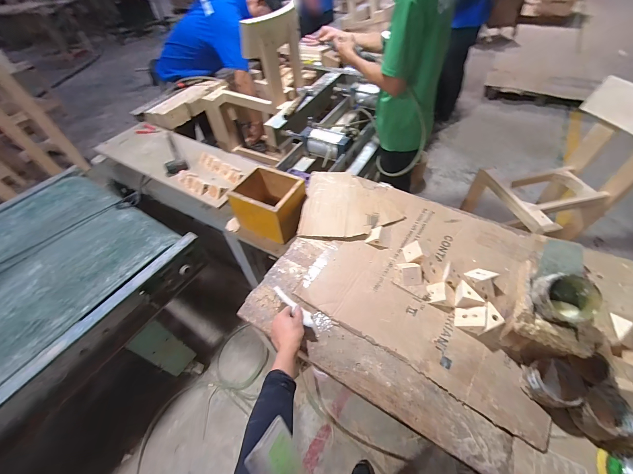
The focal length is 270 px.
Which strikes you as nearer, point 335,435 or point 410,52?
point 410,52

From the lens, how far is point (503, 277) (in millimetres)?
717

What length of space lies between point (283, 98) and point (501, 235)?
115.5cm

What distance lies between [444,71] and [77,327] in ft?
9.109

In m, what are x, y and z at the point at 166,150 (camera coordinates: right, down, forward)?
(-0.685, -0.394, 1.236)

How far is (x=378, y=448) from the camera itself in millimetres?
1137

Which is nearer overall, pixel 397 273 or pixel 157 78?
pixel 397 273

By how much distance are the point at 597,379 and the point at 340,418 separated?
3.153 feet

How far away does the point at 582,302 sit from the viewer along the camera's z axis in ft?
1.599

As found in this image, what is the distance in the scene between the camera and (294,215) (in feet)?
2.942

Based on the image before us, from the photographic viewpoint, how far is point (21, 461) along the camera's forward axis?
33.85 inches

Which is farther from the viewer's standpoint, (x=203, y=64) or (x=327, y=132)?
(x=203, y=64)

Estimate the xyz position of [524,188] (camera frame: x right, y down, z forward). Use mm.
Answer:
(1446, -337, 1882)

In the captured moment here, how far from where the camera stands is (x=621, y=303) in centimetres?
65.3

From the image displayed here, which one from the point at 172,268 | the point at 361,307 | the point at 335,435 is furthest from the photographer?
the point at 335,435

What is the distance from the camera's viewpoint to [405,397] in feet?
1.847

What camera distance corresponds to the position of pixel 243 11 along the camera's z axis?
4.568 feet

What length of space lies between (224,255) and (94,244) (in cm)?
67.1

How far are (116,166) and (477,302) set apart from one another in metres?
1.570

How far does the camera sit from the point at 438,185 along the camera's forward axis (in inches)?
82.56

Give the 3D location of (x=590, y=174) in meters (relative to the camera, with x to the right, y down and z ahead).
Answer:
(1.278, -0.294, 1.261)

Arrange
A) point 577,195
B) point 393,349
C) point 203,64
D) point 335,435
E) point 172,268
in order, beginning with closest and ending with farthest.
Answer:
point 393,349, point 172,268, point 335,435, point 577,195, point 203,64

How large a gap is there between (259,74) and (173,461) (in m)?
2.018
